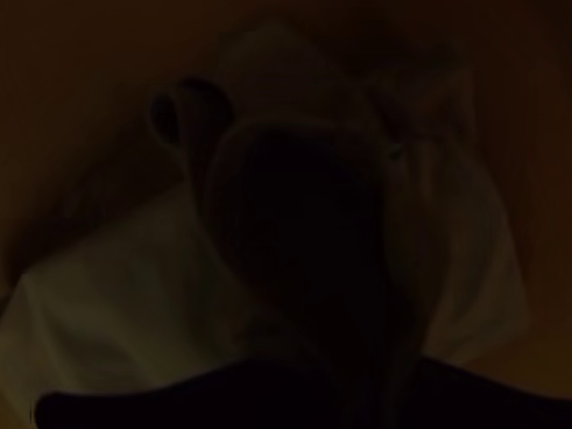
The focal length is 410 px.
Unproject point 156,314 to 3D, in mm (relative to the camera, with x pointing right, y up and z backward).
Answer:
(-58, -43, -167)

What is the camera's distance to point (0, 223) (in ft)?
0.72

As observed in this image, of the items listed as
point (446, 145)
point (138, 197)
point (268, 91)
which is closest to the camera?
point (446, 145)

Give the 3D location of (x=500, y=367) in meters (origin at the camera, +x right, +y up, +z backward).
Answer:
(0.149, -0.108, -0.240)

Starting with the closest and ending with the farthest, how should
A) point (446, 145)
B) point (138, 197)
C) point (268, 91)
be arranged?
point (446, 145) < point (268, 91) < point (138, 197)

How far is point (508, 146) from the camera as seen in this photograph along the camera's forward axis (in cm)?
23.5

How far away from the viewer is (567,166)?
0.24 metres

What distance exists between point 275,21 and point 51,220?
18.3 cm

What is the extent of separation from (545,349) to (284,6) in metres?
0.30

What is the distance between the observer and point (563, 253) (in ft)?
0.78

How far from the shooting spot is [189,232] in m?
0.17

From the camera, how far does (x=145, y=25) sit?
22.4cm

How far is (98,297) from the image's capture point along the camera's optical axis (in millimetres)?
169

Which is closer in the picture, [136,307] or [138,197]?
[136,307]

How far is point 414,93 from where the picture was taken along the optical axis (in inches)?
6.96

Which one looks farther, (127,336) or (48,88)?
(48,88)

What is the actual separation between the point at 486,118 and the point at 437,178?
0.11 meters

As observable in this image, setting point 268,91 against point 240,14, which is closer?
point 268,91

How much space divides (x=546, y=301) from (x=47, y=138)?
14.04 inches

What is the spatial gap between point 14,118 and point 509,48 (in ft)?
1.12

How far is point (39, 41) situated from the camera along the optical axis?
22.0 centimetres

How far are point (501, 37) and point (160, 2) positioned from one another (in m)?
0.23

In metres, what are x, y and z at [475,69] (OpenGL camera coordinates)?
(0.121, 0.098, -0.232)
